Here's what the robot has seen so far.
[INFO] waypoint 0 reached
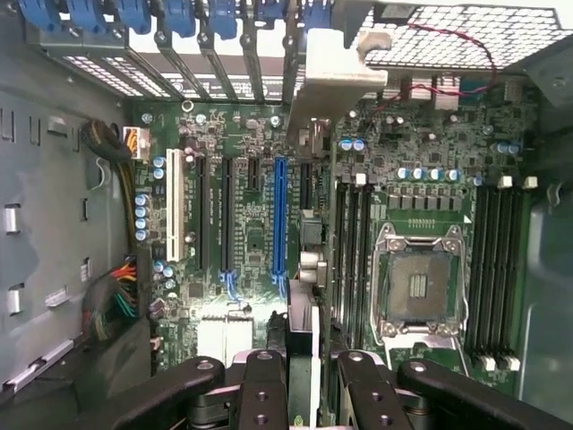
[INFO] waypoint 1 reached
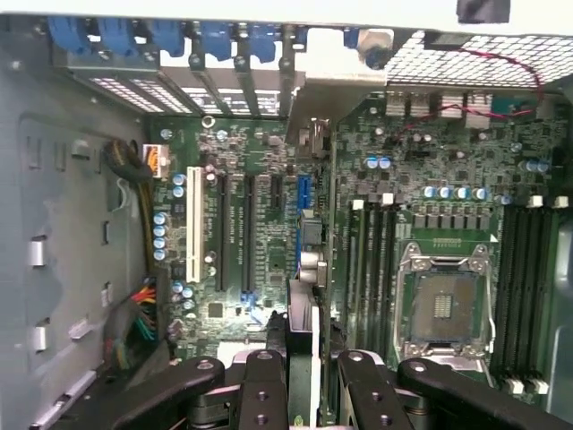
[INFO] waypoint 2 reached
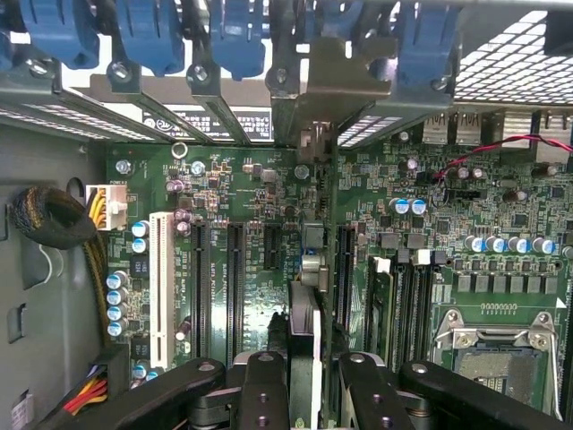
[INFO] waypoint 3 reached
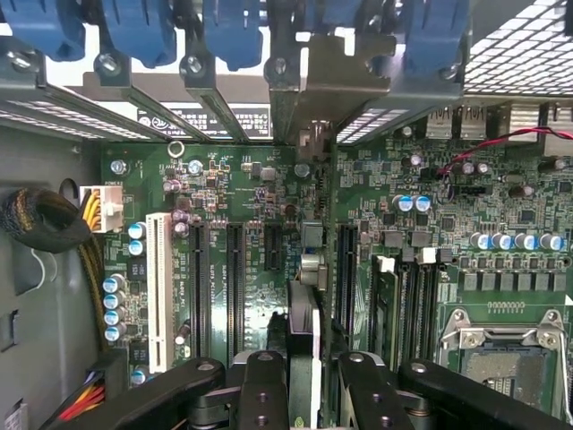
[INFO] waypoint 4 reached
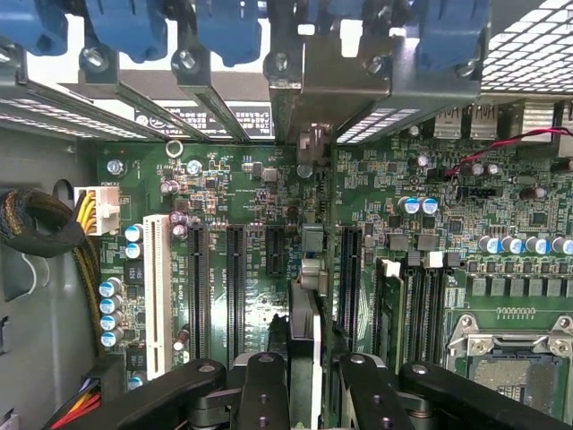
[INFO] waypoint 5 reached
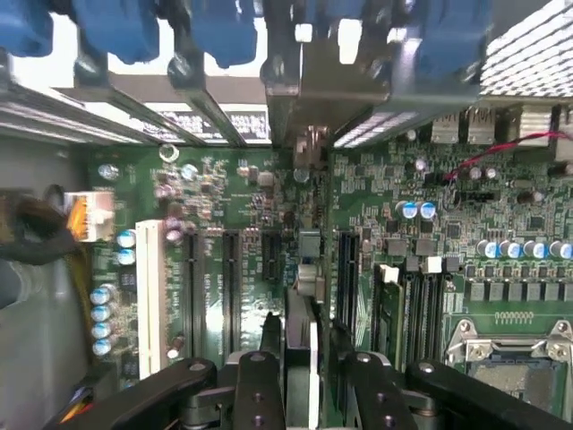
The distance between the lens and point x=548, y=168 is 7 inches.
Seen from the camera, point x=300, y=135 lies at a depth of 6 inches.
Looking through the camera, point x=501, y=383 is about 8 inches away.
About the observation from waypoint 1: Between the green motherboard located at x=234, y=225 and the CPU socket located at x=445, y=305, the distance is 7 inches.
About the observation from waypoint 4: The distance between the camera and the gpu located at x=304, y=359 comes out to 5 inches.
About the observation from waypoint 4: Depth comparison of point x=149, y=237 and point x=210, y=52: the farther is point x=149, y=237.
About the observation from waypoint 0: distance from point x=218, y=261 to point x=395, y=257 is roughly 6 inches
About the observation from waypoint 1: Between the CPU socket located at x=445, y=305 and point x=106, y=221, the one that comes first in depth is point x=106, y=221.
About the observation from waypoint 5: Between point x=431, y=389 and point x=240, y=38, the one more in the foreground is point x=240, y=38.
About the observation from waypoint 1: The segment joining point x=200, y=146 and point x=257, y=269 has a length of 4 inches.
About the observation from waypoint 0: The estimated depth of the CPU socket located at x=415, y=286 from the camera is 11 inches.
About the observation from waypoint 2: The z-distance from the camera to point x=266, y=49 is 3 inches.
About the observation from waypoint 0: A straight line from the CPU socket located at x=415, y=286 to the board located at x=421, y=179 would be 3 inches long.
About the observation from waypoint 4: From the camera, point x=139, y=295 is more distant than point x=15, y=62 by 5 inches.
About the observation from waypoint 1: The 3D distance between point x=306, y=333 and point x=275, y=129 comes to 7 inches.
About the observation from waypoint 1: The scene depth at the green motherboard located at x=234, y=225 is 11 inches.
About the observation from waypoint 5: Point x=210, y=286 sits 7 inches from the camera.
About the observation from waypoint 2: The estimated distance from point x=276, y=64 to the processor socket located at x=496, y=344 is 8 inches.
